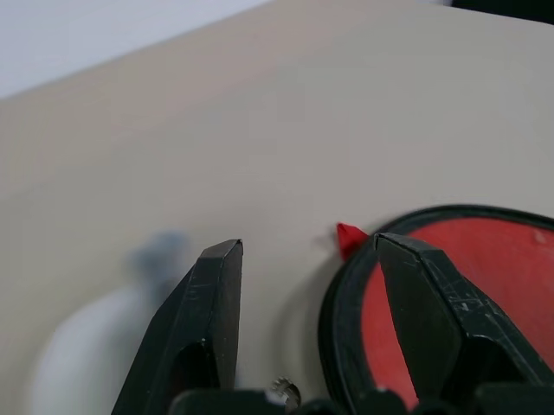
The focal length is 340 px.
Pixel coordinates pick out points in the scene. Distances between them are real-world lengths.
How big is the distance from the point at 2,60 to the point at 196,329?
44.0cm

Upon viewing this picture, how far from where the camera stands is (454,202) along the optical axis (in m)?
0.232

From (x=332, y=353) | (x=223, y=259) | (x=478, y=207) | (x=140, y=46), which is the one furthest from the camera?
(x=140, y=46)

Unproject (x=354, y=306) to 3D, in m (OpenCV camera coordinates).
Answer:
(0.040, 0.050, 0.175)

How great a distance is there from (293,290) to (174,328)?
0.136 metres

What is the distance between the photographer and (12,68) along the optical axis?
14.35 inches

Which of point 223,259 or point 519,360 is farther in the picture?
point 223,259

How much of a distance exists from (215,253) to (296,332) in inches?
4.42

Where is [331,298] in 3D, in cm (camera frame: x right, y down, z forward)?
(2.9, 4.8, 18.2)

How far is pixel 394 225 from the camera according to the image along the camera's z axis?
21.4 centimetres

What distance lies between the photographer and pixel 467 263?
19.7 cm

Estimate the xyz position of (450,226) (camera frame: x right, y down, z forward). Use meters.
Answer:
(0.109, 0.011, 0.213)

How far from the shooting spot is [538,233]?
0.207m

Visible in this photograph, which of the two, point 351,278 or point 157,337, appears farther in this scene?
point 351,278

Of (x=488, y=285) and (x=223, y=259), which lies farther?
(x=488, y=285)

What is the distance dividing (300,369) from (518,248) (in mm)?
148

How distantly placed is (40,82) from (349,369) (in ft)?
1.461

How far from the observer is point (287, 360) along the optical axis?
170 millimetres

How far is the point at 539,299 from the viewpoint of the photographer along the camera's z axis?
7.14 inches

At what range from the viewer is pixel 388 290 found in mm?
95

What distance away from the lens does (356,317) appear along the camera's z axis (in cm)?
17.1

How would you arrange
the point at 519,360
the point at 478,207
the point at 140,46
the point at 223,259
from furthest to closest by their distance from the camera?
the point at 140,46 → the point at 478,207 → the point at 223,259 → the point at 519,360

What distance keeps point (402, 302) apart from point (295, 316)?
0.108 meters
